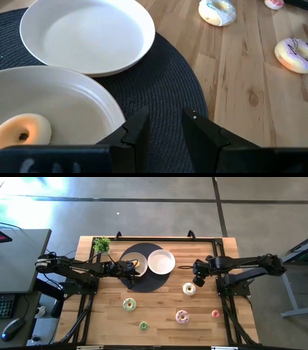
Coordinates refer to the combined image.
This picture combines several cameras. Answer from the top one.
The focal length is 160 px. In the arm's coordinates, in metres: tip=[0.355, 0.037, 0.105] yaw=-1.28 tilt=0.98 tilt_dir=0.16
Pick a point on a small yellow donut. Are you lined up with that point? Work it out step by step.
Small yellow donut: pixel (24, 132)
Spot straight below the gripper: (149, 150)
Gap right in the picture ≈ -0.128 m
Gap up in the picture ≈ 0.004 m
Picture right, in the arm's axes = (cos(yaw), sin(yaw)) = (cos(-1.28), sin(-1.28)) = (0.287, -0.958)
Picture up, in the arm's axes = (-sin(yaw), cos(yaw)) = (0.958, 0.287)
Move = gap right · picture right + gap up · picture up = -0.128 · (0.287, -0.958) + 0.004 · (0.958, 0.287) = (-0.033, 0.124) m
Goal = tip + move = (0.355, 0.037) + (-0.033, 0.124) = (0.322, 0.161) m
Length of the move = √((-0.033)² + 0.124²) = 0.128 m
Lined up (within 0.02 m)? 0.128 ≥ 0.02, so no
